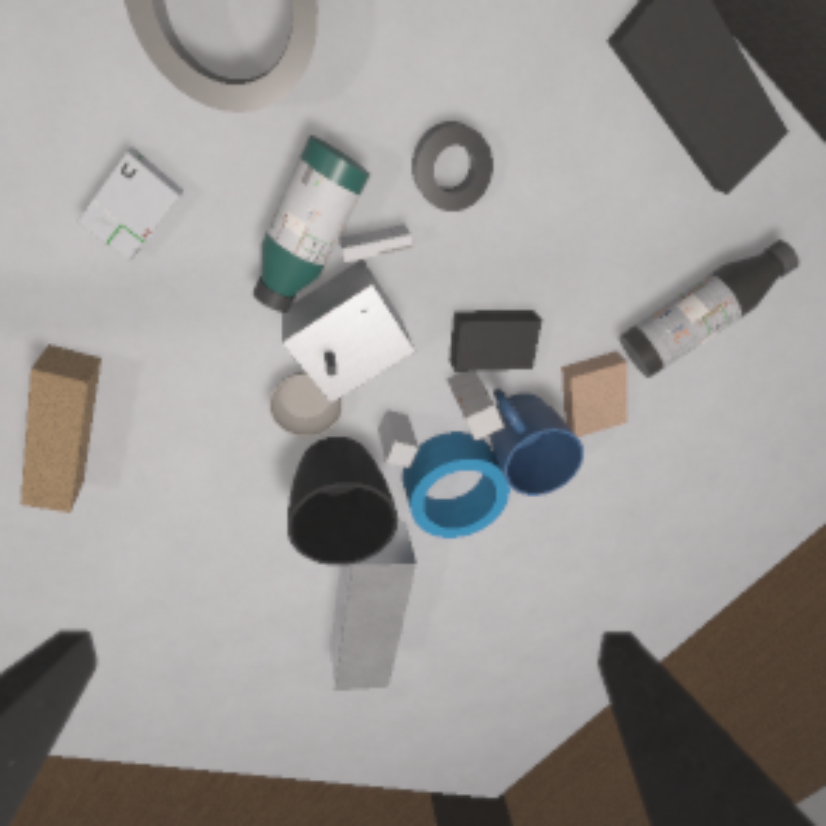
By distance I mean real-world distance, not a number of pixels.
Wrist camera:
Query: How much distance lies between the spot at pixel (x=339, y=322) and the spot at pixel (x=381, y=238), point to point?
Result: 7.3 cm
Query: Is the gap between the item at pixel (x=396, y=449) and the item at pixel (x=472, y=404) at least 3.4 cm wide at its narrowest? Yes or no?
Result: yes
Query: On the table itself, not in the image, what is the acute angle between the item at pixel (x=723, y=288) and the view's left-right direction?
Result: 35°
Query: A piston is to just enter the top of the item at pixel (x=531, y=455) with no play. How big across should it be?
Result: 7.2 cm
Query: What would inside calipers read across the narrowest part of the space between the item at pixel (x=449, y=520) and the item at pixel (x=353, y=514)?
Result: 2.4 cm
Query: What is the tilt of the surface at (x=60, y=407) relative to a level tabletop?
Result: 0°
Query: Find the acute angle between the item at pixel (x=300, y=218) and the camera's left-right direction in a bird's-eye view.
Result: 58°
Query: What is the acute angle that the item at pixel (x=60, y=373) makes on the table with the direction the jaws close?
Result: 68°
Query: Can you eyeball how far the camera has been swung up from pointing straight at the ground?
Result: 33°
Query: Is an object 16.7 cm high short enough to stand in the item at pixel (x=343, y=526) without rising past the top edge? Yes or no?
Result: no
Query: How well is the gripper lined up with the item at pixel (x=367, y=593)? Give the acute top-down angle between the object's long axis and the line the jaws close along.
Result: 82°
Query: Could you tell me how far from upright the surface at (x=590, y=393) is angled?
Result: 90°
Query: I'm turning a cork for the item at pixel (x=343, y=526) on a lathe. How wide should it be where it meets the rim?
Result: 9.1 cm
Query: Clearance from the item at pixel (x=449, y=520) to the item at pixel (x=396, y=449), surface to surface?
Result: 2.6 cm
